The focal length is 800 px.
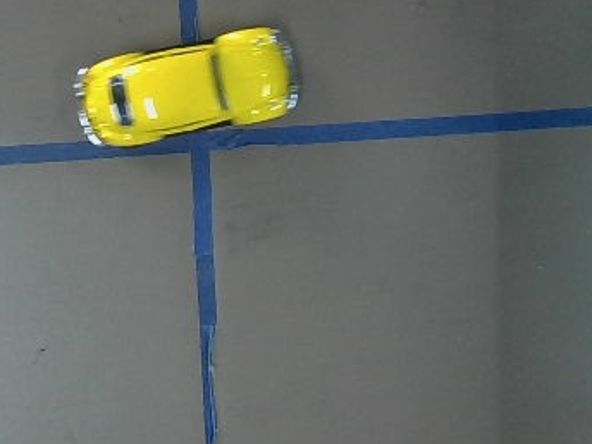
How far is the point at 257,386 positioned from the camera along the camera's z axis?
45.4cm

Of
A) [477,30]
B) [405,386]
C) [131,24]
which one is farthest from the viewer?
[405,386]

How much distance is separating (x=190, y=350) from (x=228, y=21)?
0.597ft

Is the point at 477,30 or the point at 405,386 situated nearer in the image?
the point at 477,30

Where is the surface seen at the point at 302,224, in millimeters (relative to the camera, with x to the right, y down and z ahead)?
(3, 1, 441)

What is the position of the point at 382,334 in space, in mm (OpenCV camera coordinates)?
(48, 63, 459)

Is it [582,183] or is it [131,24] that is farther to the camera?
[582,183]

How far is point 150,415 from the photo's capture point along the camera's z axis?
449mm

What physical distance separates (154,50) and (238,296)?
142mm

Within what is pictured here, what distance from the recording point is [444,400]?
18.56 inches

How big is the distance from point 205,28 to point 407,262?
17.0cm

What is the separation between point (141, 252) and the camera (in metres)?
0.431

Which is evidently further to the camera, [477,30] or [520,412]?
[520,412]

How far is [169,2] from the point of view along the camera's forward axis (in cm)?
41.0

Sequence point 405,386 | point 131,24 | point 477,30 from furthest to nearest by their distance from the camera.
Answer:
point 405,386 → point 477,30 → point 131,24

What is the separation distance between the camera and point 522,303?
1.533 feet

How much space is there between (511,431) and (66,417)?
0.256m

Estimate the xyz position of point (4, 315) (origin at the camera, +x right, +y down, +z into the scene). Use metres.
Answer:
(-0.160, 0.052, 0.427)

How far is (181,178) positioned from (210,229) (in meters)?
0.033

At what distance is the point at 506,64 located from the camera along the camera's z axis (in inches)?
17.39

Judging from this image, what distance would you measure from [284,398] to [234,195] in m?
0.120

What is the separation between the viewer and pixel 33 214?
1.375ft

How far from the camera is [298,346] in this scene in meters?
0.454
